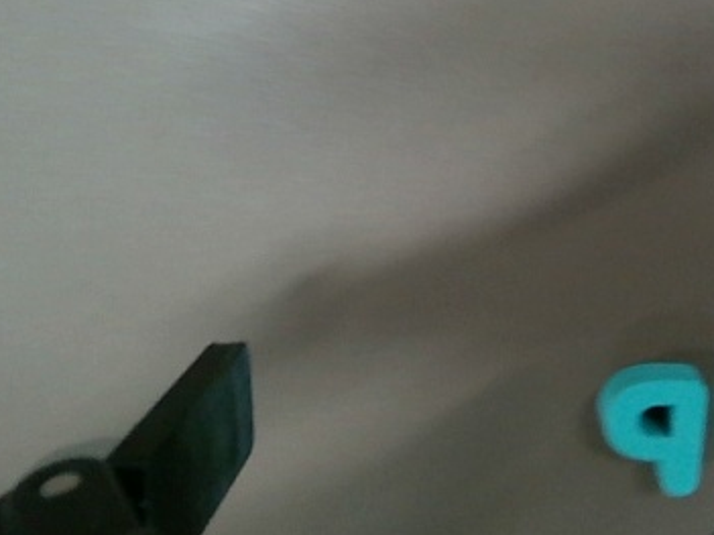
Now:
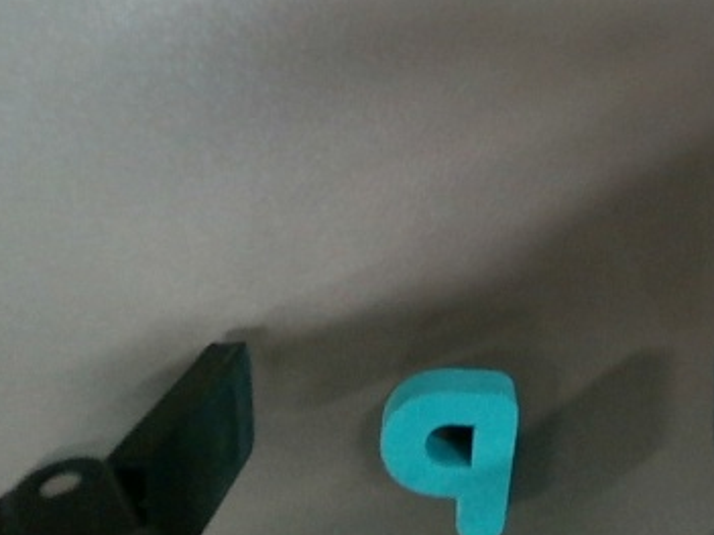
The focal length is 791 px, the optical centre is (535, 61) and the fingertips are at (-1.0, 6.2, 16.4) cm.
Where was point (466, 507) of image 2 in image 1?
[669, 469]
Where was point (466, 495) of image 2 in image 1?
[669, 460]
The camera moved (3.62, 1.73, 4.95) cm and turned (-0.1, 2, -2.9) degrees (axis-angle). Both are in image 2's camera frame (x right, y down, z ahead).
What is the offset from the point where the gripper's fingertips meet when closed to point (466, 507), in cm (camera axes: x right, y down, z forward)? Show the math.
In image 1: (669, 469)
Lens distortion: small
With the camera's turn undone = (669, 469) rotated by (0.1, -2, 2.9) degrees = (620, 471)
Shift in x = 620 - 466 = 154 px
Pixels from centre = 620 - 535 = 85 px
Depth = (focal length · move right - pixels from centre · move ahead) / shift = (791 · 3.62 - 85 · 4.95) / 154 = (2863.42 - 420.75) / 154 = 2442.67 / 154 = 15.9 cm
Right of the camera = (x - centre x) · depth / focal length = (466 - 535) · 15.9 / 791 = -1.4 cm
Down from the camera = (y - centre y) · depth / focal length = (507 - 61) · 15.9 / 791 = 9.0 cm
From the fingertips = (right, down, depth) - fingertips = (-1.4, 9.0, 15.9) - (-1.0, 6.2, 16.4) = (-0.4, 2.8, -0.5) cm
Would closing now pinch that exact spot? no
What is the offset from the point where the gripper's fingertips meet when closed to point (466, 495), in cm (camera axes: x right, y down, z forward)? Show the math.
In image 1: (669, 460)
Lens distortion: small
With the camera's turn undone = (669, 460) rotated by (0.1, -2, 2.9) degrees = (621, 462)
Shift in x = 621 - 466 = 155 px
Pixels from centre = 621 - 535 = 86 px
Depth = (focal length · move right - pixels from centre · move ahead) / shift = (791 · 3.62 - 86 · 4.95) / 155 = (2863.42 - 425.7) / 155 = 2437.72 / 155 = 15.7 cm
Right of the camera = (x - centre x) · depth / focal length = (466 - 535) · 15.7 / 791 = -1.4 cm
Down from the camera = (y - centre y) · depth / focal length = (495 - 61) · 15.7 / 791 = 8.6 cm
From the fingertips = (right, down, depth) - fingertips = (-1.4, 8.6, 15.7) - (-1.0, 6.2, 16.4) = (-0.4, 2.4, -0.7) cm
Would closing now pinch that exact spot? no
